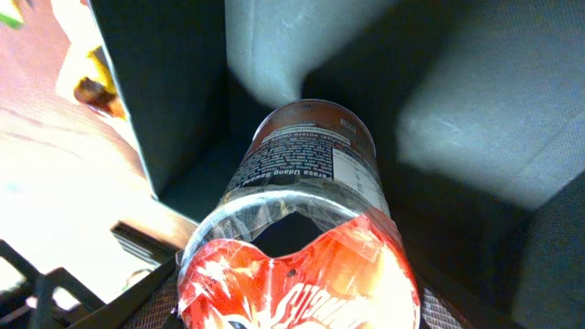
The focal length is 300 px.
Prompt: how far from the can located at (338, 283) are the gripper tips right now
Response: 1.1 inches

